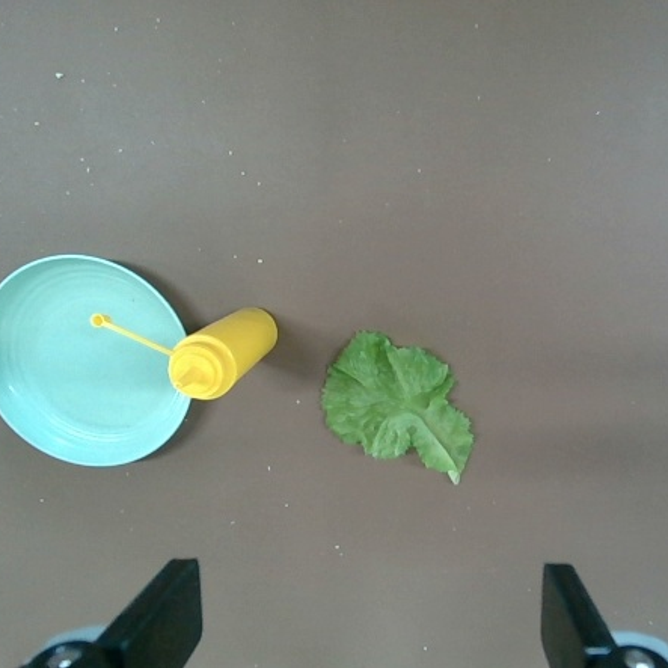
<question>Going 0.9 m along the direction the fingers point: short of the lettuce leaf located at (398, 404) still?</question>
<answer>No</answer>
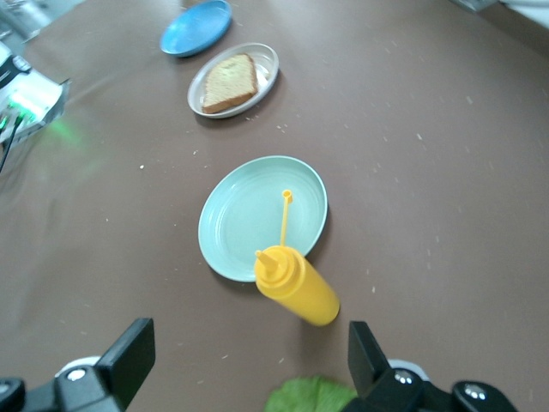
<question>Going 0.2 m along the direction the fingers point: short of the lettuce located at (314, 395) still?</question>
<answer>No</answer>
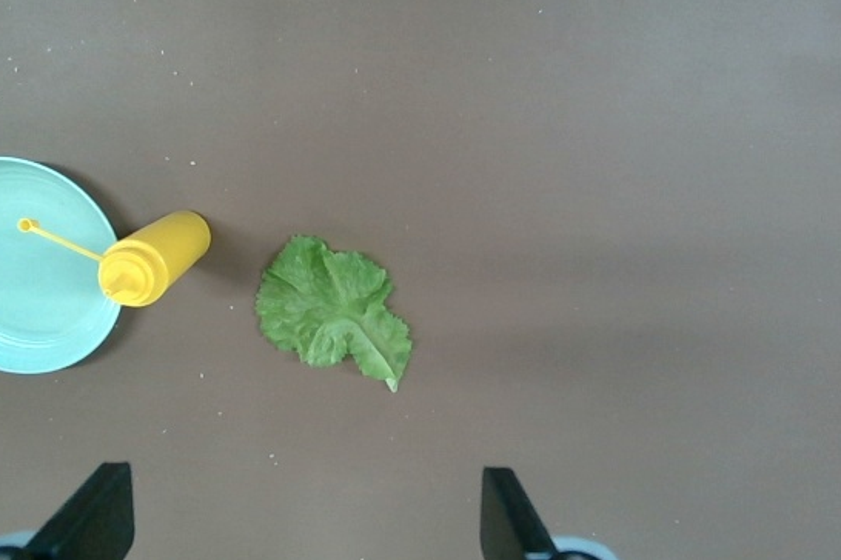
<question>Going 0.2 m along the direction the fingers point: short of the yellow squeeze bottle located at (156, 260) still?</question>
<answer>Yes</answer>
